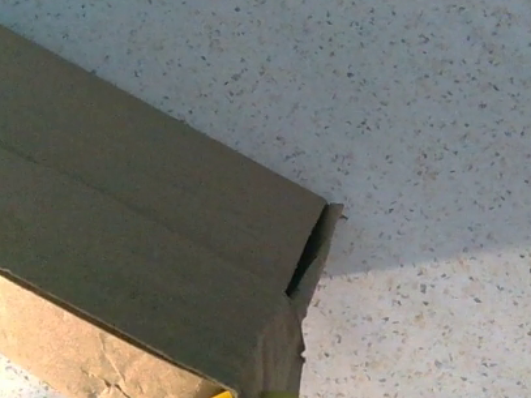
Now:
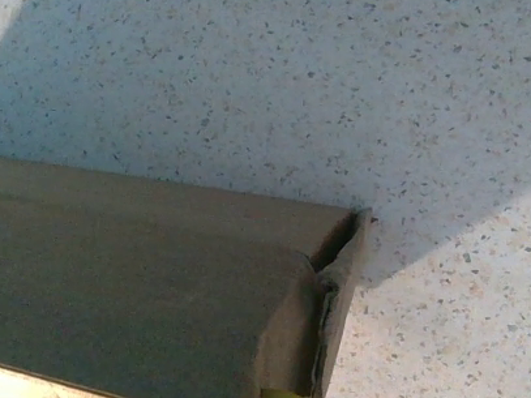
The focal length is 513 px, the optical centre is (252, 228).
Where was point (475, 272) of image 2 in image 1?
[425, 303]
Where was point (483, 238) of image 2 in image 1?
[443, 276]
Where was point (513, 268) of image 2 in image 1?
[458, 311]
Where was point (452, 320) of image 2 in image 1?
[389, 339]
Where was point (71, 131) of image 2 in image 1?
[101, 31]
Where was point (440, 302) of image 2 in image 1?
[385, 319]
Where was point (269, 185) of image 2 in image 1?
[273, 157]
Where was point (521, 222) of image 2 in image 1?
[479, 274]
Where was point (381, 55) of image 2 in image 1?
[417, 84]
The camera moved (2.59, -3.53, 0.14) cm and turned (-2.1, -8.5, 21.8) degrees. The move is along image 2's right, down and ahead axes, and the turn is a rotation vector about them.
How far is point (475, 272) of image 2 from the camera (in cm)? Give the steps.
Same point in image 1: (425, 303)
Lens distortion: small
Without the rotation = (425, 303) rotated by (2.1, 8.5, -21.8) degrees = (526, 200)
Disparity in y = 200 − 272 = -72 px
Pixels from centre = 200 − 228 = -28 px
Depth = (focal length × move down − pixels from centre × move ahead) / disparity = (513 × (-3.53) − (-28) × 0.14) / (-72) = (-1810.89 − (-3.92)) / (-72) = -1806.97 / (-72) = 25.1 cm
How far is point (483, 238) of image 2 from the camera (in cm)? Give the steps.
Same point in image 1: (443, 276)
Lens distortion: small
Without the rotation = (443, 276) rotated by (2.1, 8.5, -21.8) degrees = (535, 166)
Disparity in y = 166 − 238 = -72 px
Pixels from centre = 166 − 228 = -62 px
Depth = (focal length × move down − pixels from centre × move ahead) / disparity = (513 × (-3.53) − (-62) × 0.14) / (-72) = (-1810.89 − (-8.68)) / (-72) = -1802.21 / (-72) = 25.0 cm
